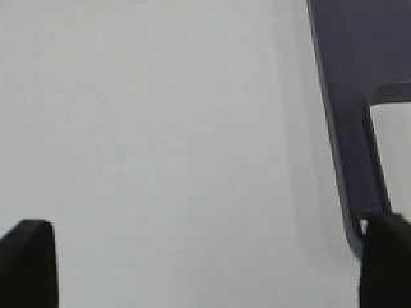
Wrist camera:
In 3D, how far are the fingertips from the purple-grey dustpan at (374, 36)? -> 43.5 cm away.
